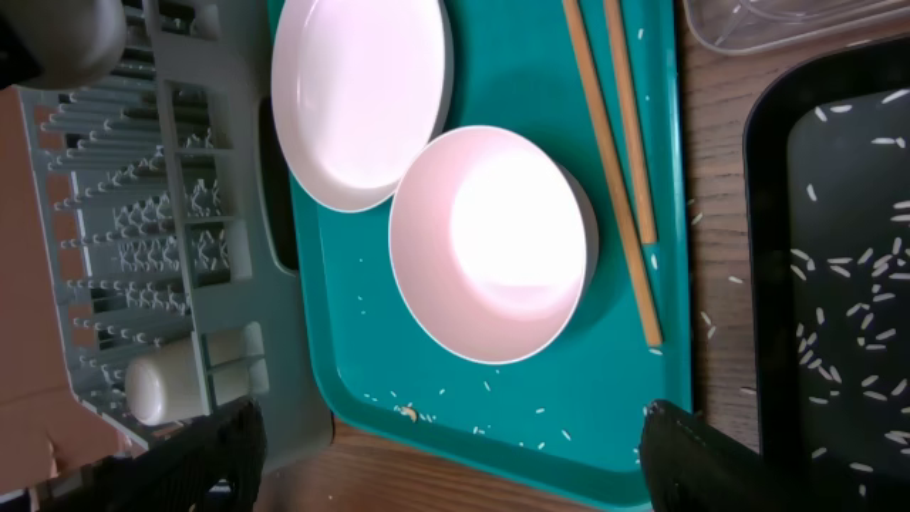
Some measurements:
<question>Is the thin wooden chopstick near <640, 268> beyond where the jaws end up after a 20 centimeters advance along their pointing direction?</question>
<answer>No</answer>
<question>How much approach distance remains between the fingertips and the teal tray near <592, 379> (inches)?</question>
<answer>5.0 inches</answer>
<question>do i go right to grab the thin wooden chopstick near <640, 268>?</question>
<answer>Yes</answer>
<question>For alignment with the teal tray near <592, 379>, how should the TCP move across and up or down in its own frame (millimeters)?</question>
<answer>76 millimeters to the right / 94 millimeters down</answer>
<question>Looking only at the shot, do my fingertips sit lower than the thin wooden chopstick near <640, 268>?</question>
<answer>Yes</answer>
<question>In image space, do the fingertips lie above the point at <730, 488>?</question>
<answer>Yes</answer>
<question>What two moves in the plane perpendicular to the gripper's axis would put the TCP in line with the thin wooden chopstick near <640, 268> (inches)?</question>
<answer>3.6 inches to the right / 1.1 inches down</answer>
